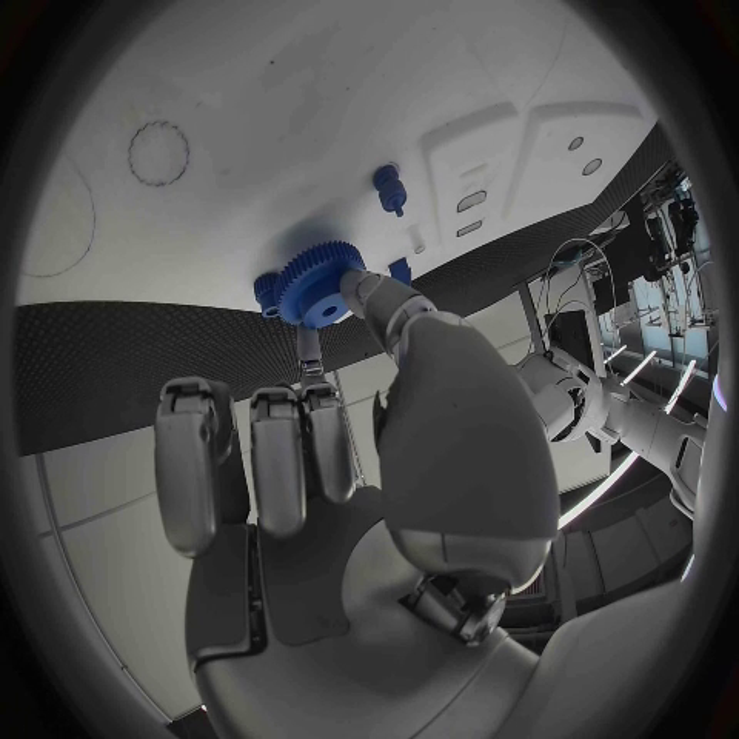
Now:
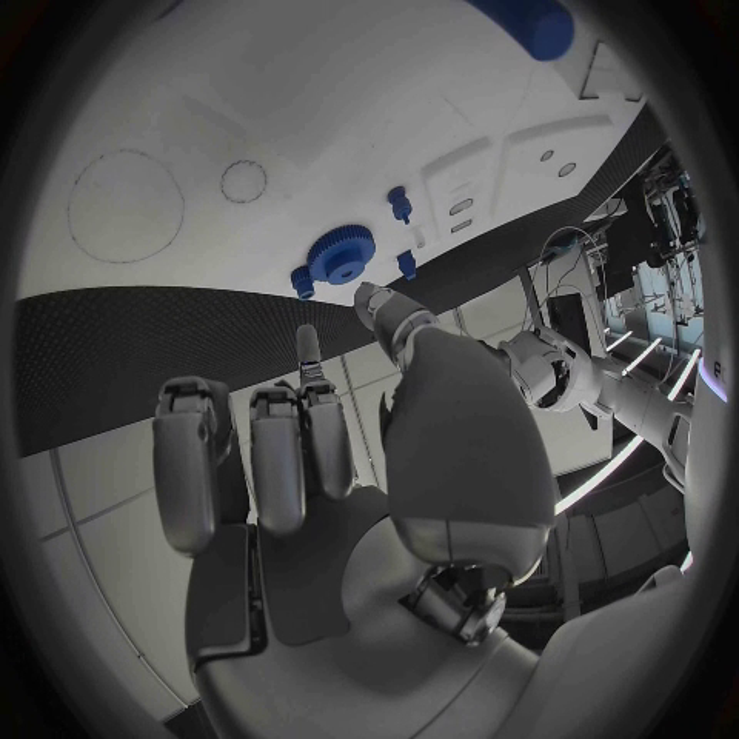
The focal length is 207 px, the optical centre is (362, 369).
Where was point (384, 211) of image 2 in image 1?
[369, 201]
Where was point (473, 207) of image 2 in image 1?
[486, 202]
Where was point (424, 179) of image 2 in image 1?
[425, 153]
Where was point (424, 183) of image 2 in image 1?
[425, 160]
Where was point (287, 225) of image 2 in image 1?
[233, 217]
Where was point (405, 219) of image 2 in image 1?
[398, 210]
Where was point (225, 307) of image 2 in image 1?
[181, 323]
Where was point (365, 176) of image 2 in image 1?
[340, 140]
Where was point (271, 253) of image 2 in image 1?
[220, 256]
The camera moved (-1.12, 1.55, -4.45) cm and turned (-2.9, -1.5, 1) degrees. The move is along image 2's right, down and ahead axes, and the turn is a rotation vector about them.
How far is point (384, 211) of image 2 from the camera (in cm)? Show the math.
Match in image 1: (369, 201)
Lens distortion: too large to triangulate
Depth by eye ≈ 14.9 cm
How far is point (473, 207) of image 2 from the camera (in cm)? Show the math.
Match in image 1: (486, 202)
Lens distortion: too large to triangulate
Depth by eye ≈ 16.2 cm
